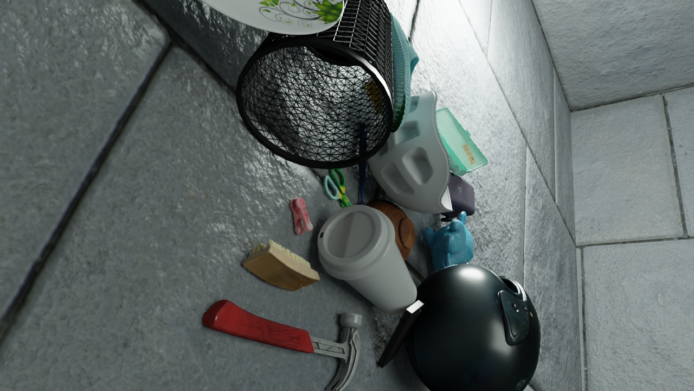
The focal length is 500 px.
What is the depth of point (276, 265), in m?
0.692
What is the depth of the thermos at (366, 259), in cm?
85.9
